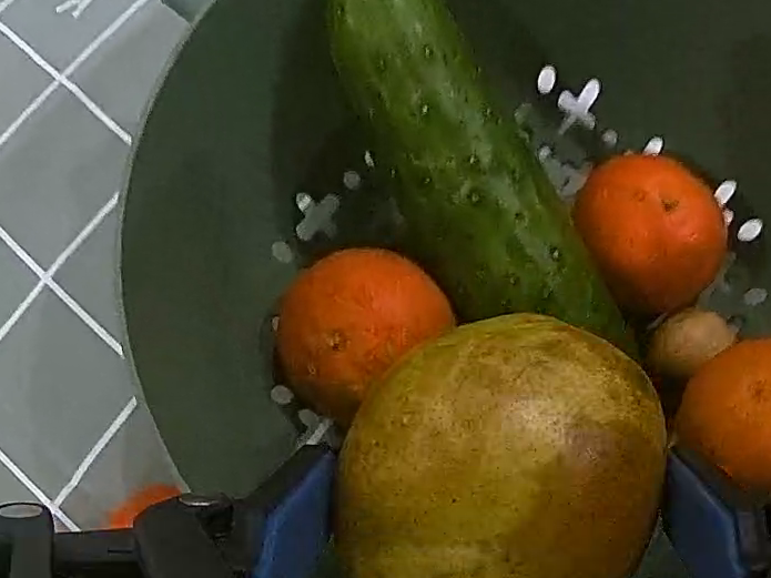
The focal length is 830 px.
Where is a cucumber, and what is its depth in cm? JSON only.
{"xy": [486, 219], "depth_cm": 19.5}
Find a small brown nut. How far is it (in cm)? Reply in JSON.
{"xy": [689, 338], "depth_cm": 22.3}
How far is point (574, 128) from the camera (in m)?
0.26
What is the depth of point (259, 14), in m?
0.18
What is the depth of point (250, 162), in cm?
20.5
